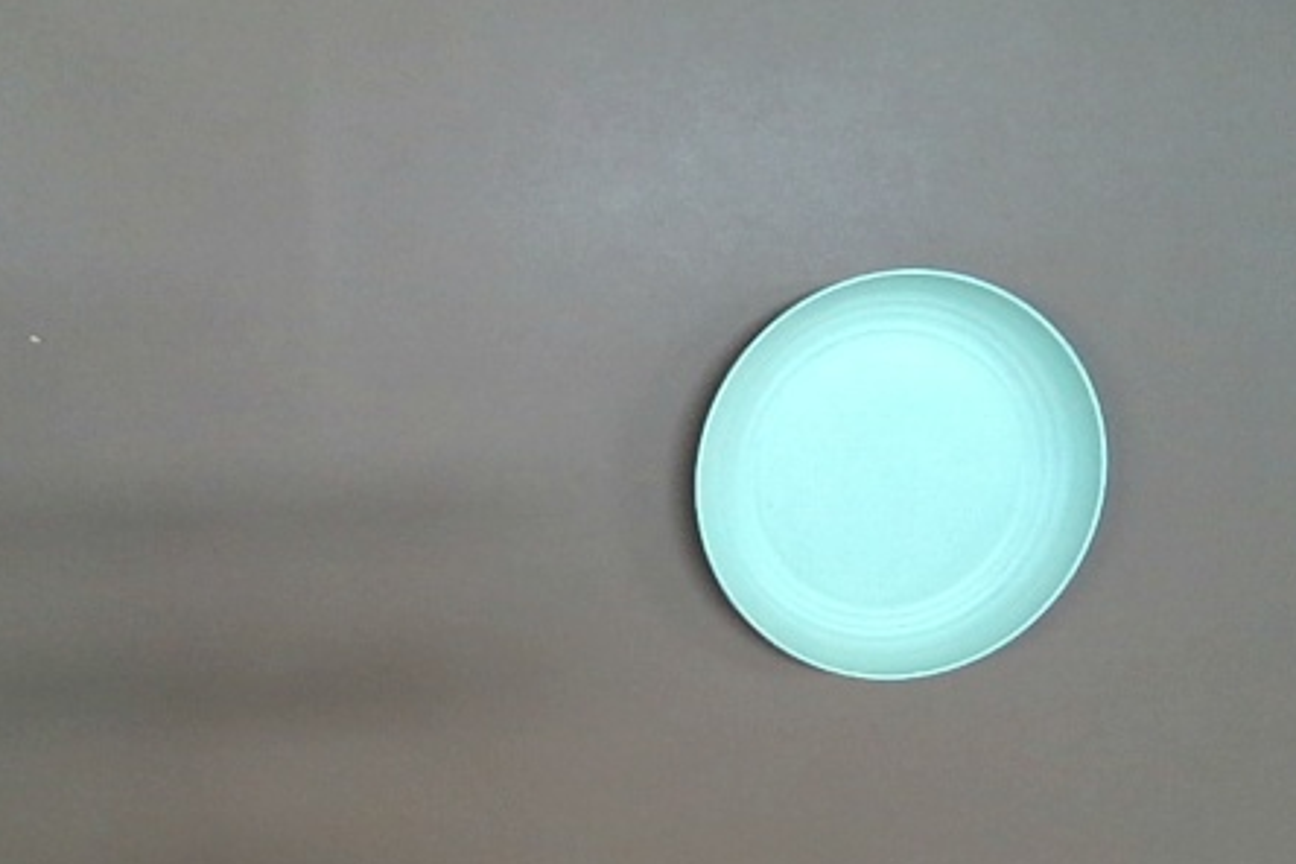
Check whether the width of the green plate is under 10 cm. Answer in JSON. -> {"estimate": false}
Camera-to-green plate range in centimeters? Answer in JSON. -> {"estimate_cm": 62.6}
